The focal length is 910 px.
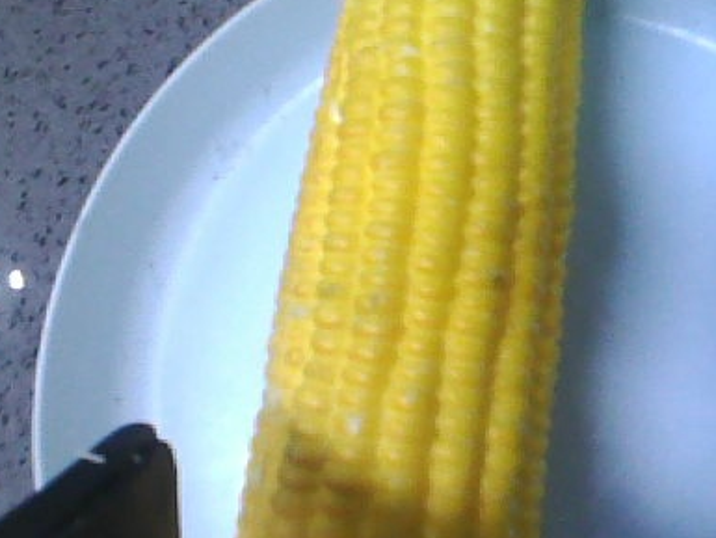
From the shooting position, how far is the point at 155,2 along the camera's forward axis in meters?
0.23

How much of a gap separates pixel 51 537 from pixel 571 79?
104 millimetres

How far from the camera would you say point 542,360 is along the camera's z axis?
0.461ft

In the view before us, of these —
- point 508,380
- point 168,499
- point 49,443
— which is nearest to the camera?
point 168,499

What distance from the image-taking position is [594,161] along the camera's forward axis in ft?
0.60

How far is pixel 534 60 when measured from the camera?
5.65 inches

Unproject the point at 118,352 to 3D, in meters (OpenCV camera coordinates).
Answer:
(-0.051, 0.018, 0.202)

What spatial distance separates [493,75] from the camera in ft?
0.47

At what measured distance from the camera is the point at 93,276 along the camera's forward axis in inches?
7.93

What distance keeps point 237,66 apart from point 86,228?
47mm

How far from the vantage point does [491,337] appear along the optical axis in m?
0.14

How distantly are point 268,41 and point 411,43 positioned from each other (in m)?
0.06

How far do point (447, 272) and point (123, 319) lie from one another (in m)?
0.09

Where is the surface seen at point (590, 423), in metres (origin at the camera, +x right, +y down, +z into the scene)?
(0.044, 0.029, 0.172)

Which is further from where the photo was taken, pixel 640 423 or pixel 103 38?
pixel 103 38

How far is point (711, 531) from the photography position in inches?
6.35

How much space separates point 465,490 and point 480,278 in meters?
0.03

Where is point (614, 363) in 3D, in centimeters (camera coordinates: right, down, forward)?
(4.9, 1.8, 17.3)

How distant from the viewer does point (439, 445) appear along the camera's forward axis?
135mm

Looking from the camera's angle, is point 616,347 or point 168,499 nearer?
point 168,499

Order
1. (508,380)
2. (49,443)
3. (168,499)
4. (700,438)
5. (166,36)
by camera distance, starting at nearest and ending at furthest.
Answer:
(168,499), (508,380), (700,438), (49,443), (166,36)

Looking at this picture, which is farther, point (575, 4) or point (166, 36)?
point (166, 36)

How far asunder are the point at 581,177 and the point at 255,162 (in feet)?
0.24
